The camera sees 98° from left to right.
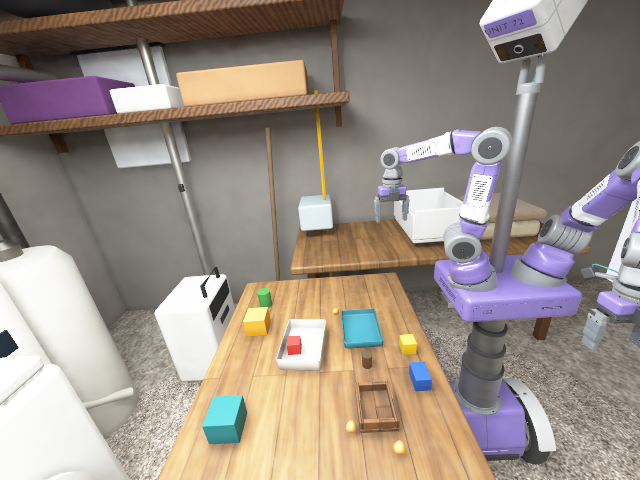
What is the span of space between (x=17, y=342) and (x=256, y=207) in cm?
159.9

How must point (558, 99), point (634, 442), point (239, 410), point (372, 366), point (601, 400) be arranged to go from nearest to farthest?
point (239, 410)
point (372, 366)
point (634, 442)
point (601, 400)
point (558, 99)

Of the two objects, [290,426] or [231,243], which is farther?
[231,243]

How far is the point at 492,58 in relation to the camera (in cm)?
196.5

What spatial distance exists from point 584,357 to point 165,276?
339.8cm

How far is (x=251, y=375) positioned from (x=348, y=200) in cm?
168.0

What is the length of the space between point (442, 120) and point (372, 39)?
0.770 meters

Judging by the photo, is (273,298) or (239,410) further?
(273,298)

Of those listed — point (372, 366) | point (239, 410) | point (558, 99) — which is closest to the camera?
point (239, 410)

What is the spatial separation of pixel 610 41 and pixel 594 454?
2570mm

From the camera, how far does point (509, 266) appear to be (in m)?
1.091

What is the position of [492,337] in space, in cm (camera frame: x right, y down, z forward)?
(68.2, 38.5, 110.1)

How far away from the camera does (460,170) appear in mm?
2273

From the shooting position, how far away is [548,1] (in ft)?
2.151

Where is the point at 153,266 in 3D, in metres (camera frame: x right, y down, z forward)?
(-1.582, 0.252, 2.645)

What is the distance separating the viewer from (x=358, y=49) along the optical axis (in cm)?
194.9

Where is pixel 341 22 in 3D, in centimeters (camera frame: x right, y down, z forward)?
(14.6, -147.5, 188.9)

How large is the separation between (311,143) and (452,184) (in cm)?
121.4

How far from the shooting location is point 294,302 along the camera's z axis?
1.381m

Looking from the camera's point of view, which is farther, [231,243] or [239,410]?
[231,243]

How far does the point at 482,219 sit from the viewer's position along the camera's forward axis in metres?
0.867

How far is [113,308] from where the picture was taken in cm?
268.8

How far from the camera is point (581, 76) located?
2005 mm
